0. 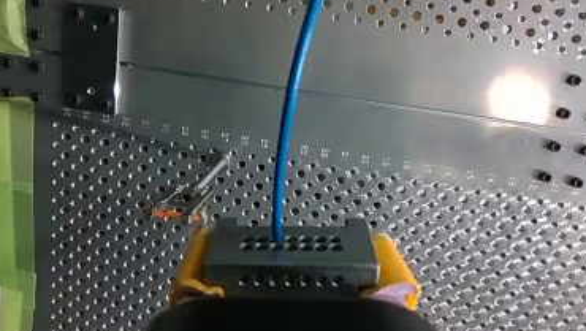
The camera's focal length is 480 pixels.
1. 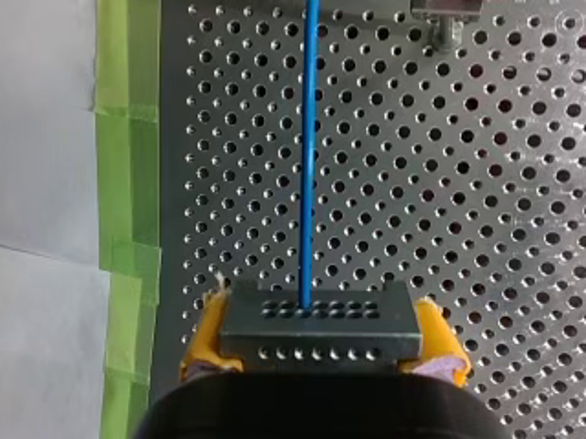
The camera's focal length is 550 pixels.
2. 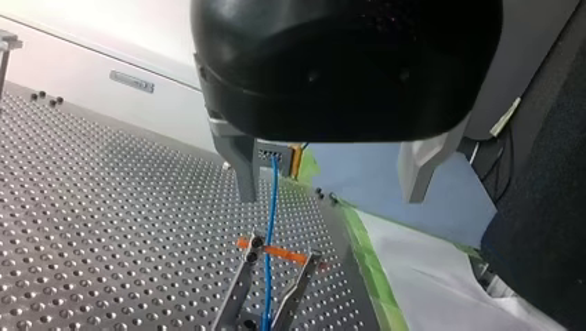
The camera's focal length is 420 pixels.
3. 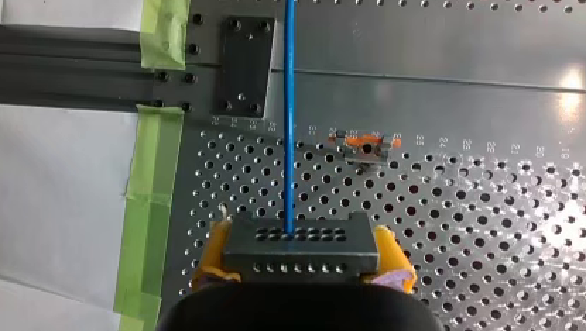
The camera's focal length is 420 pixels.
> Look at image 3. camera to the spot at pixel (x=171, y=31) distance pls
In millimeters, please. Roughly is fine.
441
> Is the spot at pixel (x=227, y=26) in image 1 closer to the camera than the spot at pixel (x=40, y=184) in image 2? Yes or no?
Yes
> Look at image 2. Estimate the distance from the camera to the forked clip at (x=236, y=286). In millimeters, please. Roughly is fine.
176
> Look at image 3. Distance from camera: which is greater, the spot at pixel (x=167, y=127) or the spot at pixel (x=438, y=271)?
spot at pixel (x=167, y=127)
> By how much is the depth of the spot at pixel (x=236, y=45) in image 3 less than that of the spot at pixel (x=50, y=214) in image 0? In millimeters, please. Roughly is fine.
78
